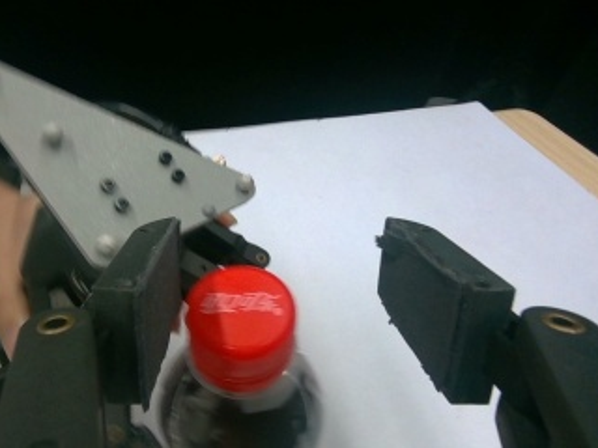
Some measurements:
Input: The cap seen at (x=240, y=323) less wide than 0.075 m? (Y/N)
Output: Y
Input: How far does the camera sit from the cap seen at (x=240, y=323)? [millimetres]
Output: 117 mm
